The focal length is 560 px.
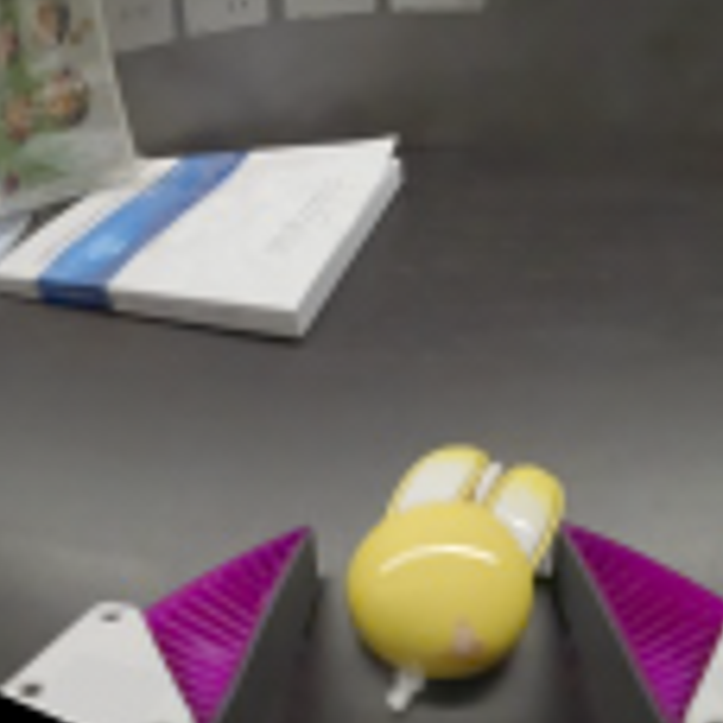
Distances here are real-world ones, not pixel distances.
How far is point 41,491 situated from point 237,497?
4.25 inches

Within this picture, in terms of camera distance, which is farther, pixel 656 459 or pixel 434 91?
pixel 434 91

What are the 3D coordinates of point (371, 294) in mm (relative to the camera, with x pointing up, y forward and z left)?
(41, 339, -5)

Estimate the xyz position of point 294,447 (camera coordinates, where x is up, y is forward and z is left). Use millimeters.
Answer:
(-39, 251, 31)

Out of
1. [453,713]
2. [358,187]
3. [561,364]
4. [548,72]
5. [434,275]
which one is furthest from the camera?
[548,72]

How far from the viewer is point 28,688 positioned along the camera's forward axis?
0.07 m

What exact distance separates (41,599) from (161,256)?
0.24m

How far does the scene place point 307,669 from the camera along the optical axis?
0.17m

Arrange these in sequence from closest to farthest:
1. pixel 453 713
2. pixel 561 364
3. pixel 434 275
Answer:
pixel 453 713, pixel 561 364, pixel 434 275

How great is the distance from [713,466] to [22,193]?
0.66 m

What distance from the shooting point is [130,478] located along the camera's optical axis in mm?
242

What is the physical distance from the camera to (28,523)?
0.728 feet

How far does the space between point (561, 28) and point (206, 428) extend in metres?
0.47

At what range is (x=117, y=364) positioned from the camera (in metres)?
0.31

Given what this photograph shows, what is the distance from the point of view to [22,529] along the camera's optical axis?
21.9 centimetres

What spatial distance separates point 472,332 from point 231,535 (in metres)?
0.17

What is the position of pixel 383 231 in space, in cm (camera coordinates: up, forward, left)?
(9.6, 40.2, -1.5)

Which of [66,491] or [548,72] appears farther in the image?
[548,72]

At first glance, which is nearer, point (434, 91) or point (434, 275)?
point (434, 275)

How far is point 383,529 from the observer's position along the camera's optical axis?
161 millimetres

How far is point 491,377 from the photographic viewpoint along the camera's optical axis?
273mm

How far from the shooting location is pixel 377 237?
15.52 inches

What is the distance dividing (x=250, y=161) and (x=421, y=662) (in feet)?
1.44
